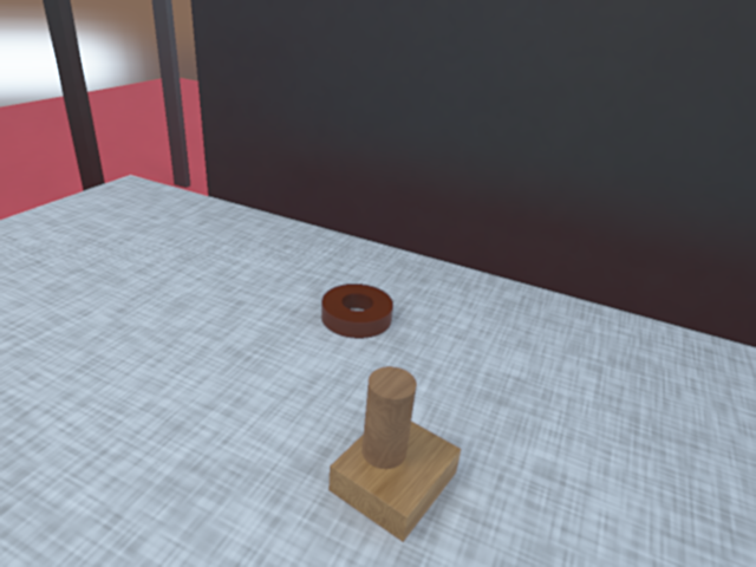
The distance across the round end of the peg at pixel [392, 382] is 3.0 centimeters.
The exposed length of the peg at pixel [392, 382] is 6.1 centimeters.
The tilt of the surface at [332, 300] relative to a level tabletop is 0°.
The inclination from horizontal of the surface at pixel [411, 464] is 1°.
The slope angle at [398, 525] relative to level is 90°.
